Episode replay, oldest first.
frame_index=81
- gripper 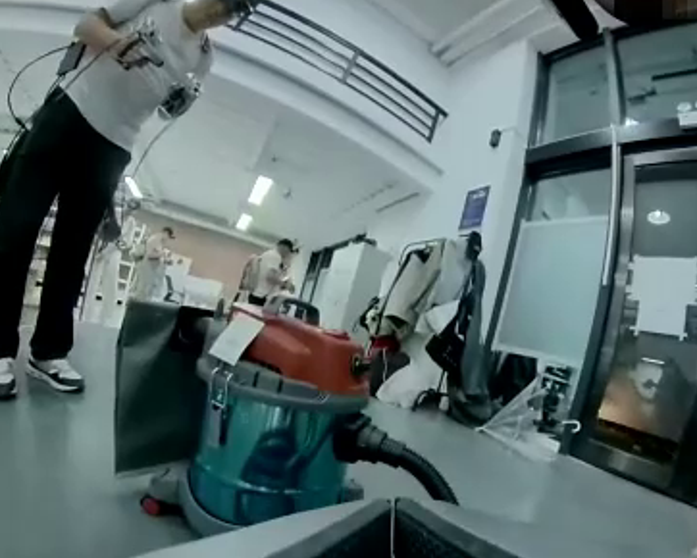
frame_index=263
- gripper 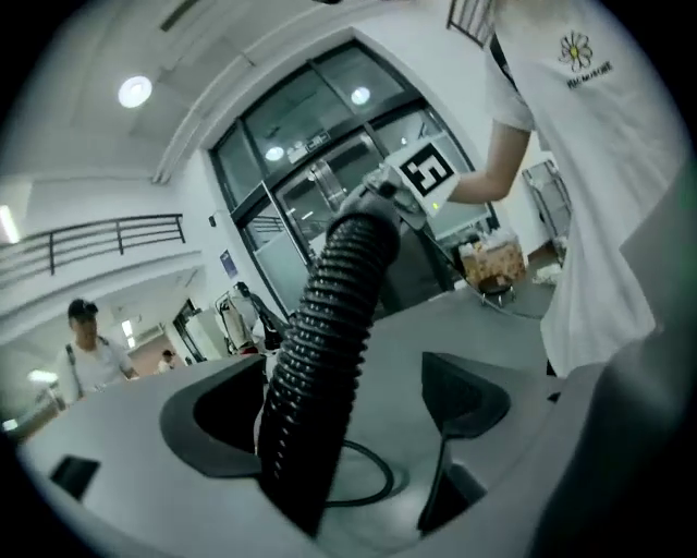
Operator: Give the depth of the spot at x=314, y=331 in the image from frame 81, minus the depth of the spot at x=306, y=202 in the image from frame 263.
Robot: -1.809 m
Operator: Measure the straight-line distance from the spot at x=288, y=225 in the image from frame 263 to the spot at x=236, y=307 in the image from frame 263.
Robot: 1.456 m
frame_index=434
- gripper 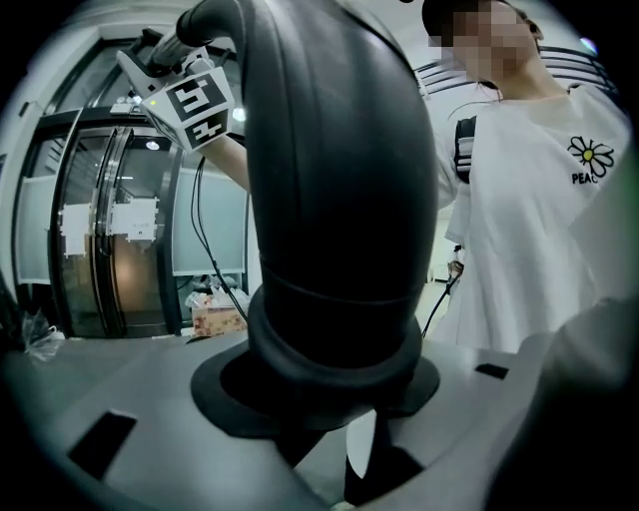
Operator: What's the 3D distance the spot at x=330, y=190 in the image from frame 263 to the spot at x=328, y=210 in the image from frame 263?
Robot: 0.293 m
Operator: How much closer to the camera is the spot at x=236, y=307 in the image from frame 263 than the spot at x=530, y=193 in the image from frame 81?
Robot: 0.578 m
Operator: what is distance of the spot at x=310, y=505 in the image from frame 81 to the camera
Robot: 0.384 m
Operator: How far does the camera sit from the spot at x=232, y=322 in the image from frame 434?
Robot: 1.345 m
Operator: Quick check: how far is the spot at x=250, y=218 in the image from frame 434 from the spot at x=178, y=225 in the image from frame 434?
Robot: 0.883 m
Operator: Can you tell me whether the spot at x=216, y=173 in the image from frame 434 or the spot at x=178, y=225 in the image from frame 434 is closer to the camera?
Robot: the spot at x=178, y=225 in the image from frame 434
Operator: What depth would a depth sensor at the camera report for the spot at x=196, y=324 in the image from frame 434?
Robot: 1.117 m
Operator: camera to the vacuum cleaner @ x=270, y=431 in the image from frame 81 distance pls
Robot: 0.377 m
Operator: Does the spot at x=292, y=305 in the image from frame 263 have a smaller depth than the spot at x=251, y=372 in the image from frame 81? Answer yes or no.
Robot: no
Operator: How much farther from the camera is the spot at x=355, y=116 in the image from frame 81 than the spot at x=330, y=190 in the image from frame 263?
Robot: 0.929 m
